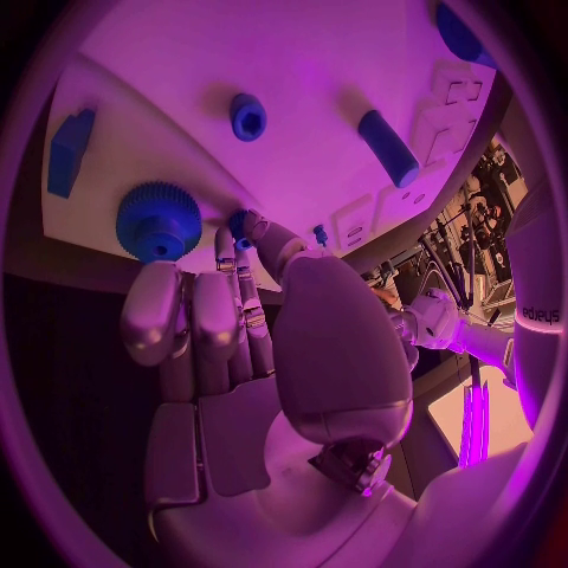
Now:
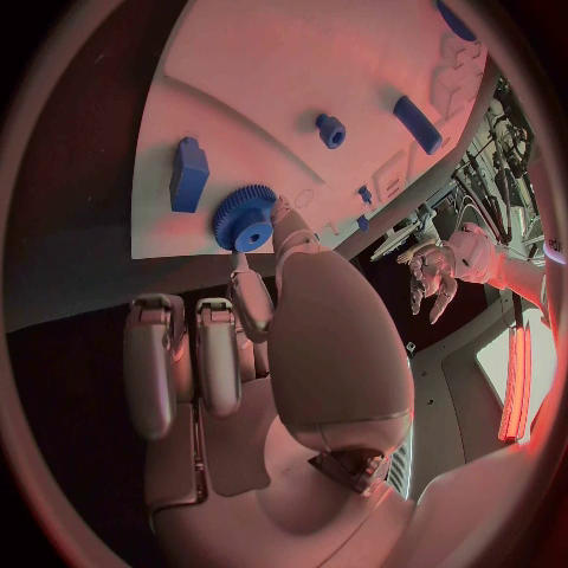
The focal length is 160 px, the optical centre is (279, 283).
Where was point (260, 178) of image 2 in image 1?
[169, 175]
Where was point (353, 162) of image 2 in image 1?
[300, 186]
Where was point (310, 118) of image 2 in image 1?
[221, 99]
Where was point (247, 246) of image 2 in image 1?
[152, 258]
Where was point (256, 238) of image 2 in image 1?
[163, 251]
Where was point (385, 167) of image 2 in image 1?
[346, 208]
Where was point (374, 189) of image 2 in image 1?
[333, 233]
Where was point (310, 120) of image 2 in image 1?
[221, 100]
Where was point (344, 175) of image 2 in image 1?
[289, 202]
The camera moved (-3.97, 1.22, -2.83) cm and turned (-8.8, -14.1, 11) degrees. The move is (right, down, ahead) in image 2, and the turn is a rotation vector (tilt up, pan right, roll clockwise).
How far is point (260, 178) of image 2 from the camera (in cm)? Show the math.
Same point in image 1: (169, 175)
Lens distortion: too large to triangulate
Depth by eye ≈ 10.8 cm
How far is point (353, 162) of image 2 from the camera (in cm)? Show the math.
Same point in image 1: (300, 186)
Lens distortion: too large to triangulate
Depth by eye ≈ 12.0 cm
